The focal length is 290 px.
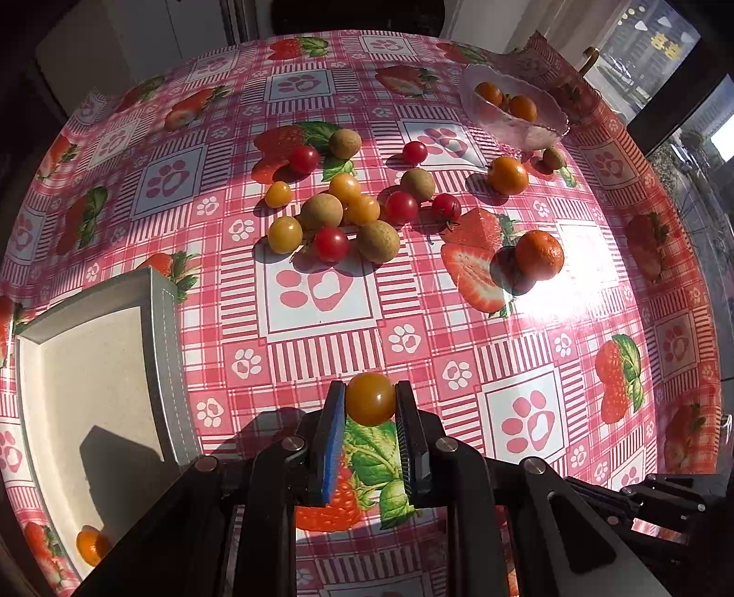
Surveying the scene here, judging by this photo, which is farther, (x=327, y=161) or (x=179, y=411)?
(x=327, y=161)

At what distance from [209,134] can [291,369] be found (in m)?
0.239

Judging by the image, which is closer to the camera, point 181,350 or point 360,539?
point 360,539

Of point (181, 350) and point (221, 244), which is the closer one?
point (181, 350)

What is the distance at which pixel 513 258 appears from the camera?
0.202 m

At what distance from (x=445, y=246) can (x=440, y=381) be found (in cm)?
9.5

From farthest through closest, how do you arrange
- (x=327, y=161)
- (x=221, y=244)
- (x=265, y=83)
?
(x=265, y=83) → (x=327, y=161) → (x=221, y=244)

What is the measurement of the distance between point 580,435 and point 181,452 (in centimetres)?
27.9

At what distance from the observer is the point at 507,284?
7.60 inches

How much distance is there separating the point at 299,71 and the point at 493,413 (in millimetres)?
402

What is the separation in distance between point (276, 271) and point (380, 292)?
0.228 ft

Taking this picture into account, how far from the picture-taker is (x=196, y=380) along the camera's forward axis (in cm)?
15.5

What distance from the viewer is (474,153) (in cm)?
23.6

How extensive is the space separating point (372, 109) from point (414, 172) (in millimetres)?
116

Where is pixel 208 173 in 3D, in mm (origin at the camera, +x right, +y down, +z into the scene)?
(-136, -109, 203)

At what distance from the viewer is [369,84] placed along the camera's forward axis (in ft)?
0.853

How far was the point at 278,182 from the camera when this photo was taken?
7.36 inches

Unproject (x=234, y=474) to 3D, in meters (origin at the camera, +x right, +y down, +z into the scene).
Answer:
(-0.039, 0.051, 0.066)

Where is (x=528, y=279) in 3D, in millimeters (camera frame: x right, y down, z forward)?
(125, -16, 198)

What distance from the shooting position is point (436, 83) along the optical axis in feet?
0.901

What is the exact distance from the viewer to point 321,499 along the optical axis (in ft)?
0.212

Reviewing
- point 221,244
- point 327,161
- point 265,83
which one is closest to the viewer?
point 221,244

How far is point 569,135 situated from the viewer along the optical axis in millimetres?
279
